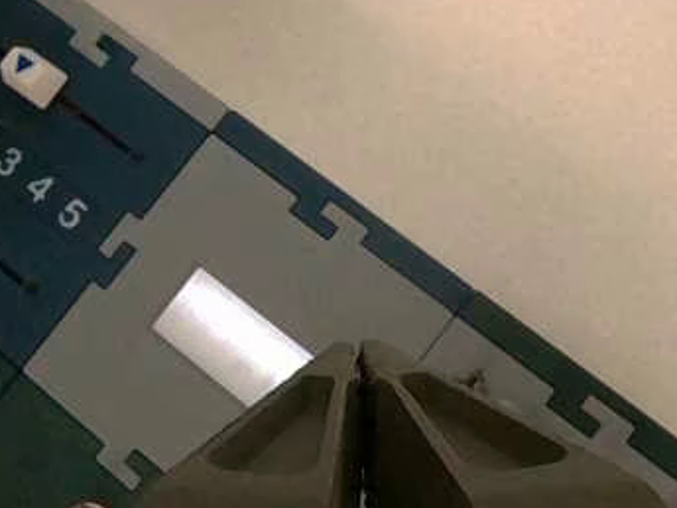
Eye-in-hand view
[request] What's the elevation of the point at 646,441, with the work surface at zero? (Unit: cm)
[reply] 8.6 cm
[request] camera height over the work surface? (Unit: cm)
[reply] 34.6 cm
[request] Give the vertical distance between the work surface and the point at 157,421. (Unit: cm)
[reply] 8.4 cm
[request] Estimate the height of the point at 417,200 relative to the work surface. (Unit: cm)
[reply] 0.0 cm
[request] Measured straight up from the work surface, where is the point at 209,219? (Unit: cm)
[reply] 8.5 cm
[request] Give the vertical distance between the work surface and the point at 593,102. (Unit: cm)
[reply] 0.0 cm
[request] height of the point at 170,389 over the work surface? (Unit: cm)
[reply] 8.5 cm
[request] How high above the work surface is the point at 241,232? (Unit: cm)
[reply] 8.5 cm
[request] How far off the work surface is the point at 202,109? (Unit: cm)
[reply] 8.5 cm
